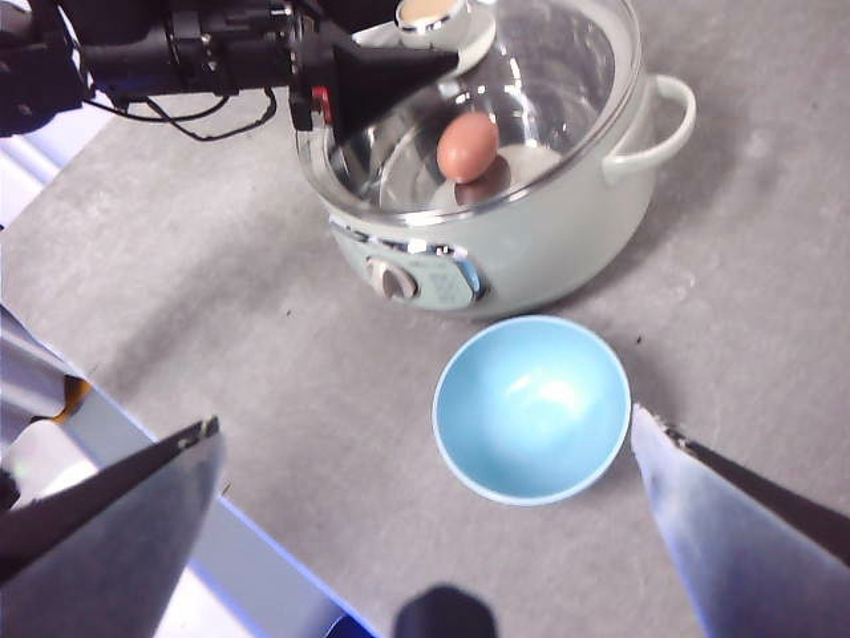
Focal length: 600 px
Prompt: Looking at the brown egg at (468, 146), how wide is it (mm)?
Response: Just about 45 millimeters.

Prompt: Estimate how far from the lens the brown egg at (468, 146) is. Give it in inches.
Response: Roughly 17.5 inches from the viewpoint.

